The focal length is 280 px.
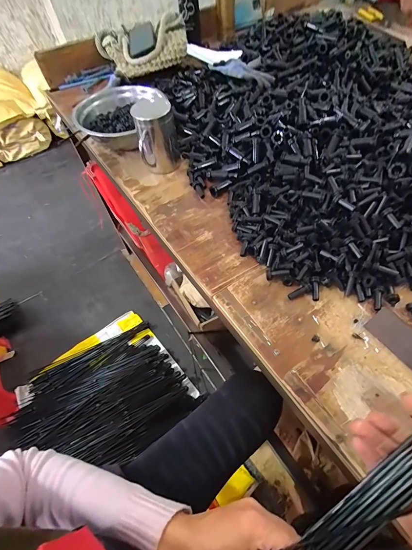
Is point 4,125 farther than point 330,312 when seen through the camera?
Yes

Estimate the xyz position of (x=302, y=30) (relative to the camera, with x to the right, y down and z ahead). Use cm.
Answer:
(27.0, -67.2, 81.0)

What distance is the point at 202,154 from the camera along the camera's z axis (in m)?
0.63

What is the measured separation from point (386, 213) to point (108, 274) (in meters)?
1.22

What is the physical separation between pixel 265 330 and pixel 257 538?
0.775ft

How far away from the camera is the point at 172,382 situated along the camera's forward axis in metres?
1.00

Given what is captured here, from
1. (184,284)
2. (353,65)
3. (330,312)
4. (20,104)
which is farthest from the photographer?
(20,104)

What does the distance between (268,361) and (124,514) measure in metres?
0.24

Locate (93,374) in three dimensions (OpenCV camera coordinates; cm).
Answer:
(-42.9, 38.6, 106.4)

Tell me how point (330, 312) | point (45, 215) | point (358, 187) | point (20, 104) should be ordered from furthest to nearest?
1. point (20, 104)
2. point (45, 215)
3. point (358, 187)
4. point (330, 312)

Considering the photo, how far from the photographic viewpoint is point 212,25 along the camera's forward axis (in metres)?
0.99

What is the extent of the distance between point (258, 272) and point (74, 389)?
89.3 cm

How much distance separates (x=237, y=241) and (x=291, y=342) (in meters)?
0.21

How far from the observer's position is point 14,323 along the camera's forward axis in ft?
3.97

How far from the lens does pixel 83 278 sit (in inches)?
54.17

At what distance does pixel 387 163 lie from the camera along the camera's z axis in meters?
0.48

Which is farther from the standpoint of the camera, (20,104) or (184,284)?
(20,104)

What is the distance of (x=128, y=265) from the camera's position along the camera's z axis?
140.1 cm

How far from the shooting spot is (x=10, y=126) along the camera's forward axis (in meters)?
1.79

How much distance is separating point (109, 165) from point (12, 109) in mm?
1728

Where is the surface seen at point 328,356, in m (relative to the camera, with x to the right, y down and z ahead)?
(0.173, 0.116, 0.379)

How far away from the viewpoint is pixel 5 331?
47.09 inches

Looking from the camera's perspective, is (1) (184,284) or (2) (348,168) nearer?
(2) (348,168)
